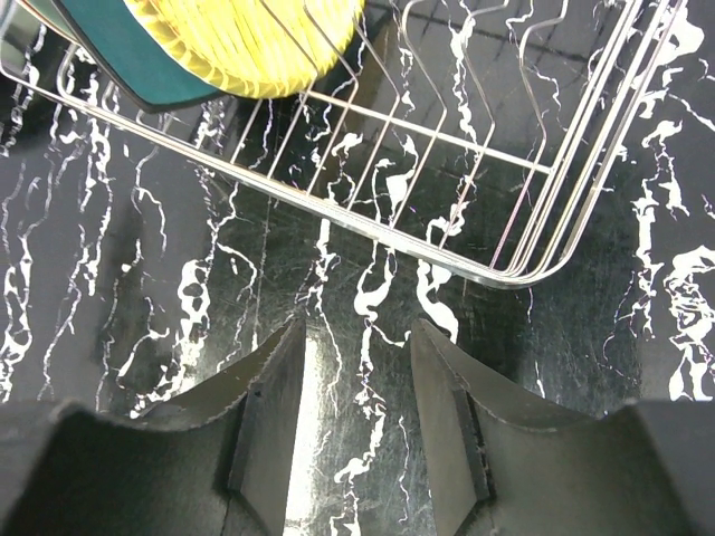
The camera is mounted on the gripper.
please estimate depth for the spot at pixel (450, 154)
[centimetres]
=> 28.0cm
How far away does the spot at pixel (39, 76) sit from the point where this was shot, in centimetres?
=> 38.3cm
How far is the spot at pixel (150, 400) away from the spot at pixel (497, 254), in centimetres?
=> 25.4cm
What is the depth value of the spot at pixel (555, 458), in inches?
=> 1.8in
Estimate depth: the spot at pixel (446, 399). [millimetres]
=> 90mm
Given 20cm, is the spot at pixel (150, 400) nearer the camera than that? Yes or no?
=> no
